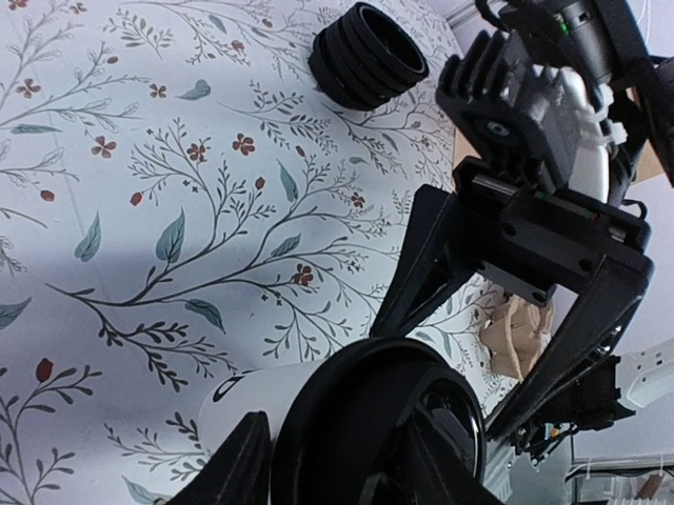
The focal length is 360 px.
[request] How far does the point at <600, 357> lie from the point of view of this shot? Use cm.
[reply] 12.6 cm
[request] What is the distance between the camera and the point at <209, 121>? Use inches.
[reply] 8.4 in
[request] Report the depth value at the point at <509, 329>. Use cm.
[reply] 32.6 cm
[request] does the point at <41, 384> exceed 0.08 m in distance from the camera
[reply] yes
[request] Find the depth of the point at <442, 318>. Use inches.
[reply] 12.9 in
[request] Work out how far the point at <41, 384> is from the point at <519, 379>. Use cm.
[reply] 39.5 cm
